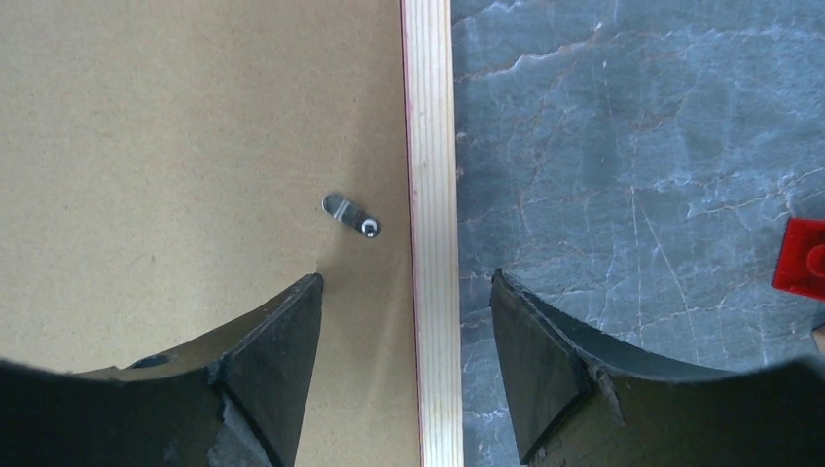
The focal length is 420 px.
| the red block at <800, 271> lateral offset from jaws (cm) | right 16.5 |
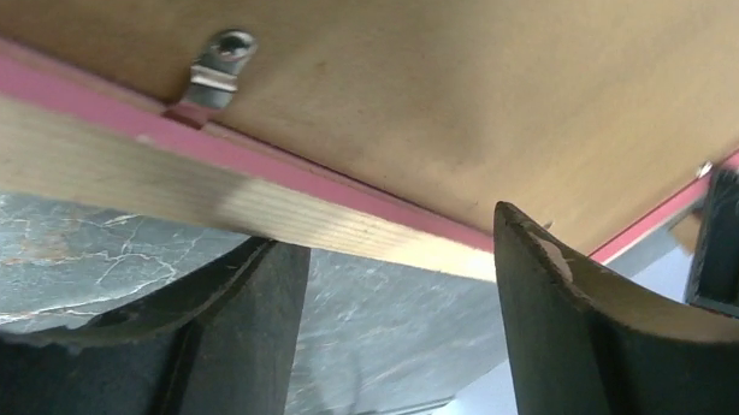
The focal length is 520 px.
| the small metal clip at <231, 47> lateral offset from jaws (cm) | left 2.9 |
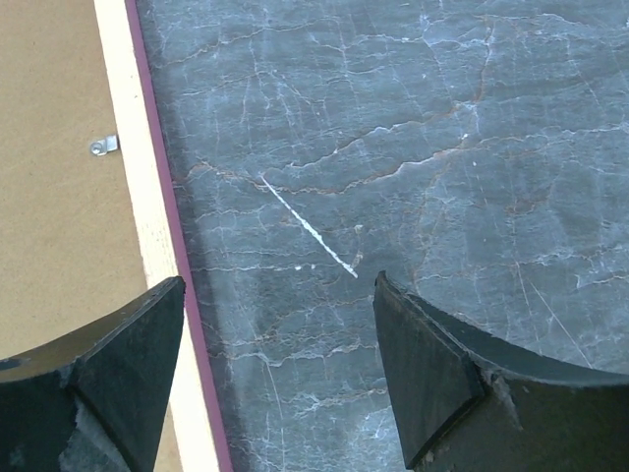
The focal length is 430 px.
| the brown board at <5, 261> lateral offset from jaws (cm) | left 13.7 |
